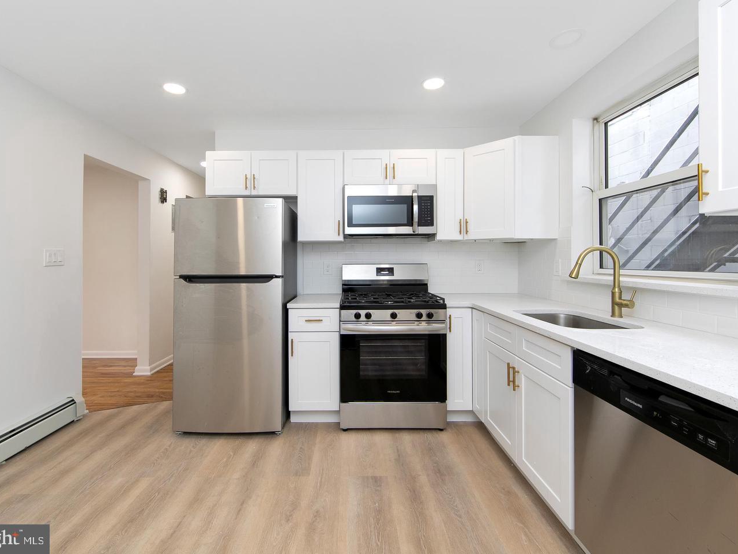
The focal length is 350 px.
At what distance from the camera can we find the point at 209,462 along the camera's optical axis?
7.12 feet

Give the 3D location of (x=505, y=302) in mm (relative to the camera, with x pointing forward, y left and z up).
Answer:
(2535, -1005, -189)

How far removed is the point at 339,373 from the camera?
2.58 meters

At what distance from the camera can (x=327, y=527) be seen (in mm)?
1608

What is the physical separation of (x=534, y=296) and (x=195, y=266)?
8.71 ft

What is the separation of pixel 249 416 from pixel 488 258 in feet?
7.87

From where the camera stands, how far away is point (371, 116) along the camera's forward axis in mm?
2924

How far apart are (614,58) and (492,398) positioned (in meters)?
2.17

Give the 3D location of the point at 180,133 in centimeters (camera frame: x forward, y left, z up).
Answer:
(330, 176, 135)

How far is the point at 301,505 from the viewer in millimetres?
1760

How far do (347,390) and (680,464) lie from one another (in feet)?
6.20

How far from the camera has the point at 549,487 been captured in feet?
5.11

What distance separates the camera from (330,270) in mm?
3247

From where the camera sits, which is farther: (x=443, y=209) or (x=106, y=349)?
(x=106, y=349)

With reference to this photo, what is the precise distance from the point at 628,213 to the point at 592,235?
0.96 ft

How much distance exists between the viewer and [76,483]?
1.94 metres

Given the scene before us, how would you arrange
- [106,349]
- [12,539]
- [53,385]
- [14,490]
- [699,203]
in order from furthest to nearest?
1. [106,349]
2. [53,385]
3. [14,490]
4. [12,539]
5. [699,203]

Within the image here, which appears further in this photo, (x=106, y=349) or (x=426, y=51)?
(x=106, y=349)

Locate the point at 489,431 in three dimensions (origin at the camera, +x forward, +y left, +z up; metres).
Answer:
(2.33, -0.81, -1.04)

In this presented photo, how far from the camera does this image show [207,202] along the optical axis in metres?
2.43

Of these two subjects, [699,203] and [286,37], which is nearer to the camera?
[699,203]

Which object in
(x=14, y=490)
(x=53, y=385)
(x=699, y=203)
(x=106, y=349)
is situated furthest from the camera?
(x=106, y=349)

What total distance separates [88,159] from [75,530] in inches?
108
